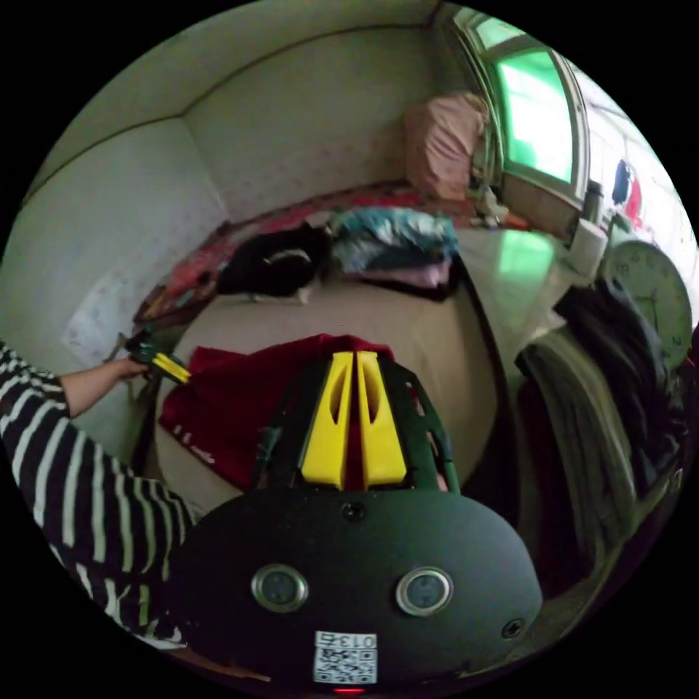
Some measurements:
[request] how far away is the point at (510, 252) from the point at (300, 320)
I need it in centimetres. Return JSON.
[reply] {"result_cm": 71.3}
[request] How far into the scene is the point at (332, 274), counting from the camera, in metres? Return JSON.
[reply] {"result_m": 0.674}
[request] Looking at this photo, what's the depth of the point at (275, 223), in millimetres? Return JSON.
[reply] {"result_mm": 1678}
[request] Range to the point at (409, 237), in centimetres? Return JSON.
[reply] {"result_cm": 44.9}
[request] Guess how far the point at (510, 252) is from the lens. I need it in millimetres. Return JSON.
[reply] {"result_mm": 498}
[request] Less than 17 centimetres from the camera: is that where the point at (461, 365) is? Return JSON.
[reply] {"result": false}
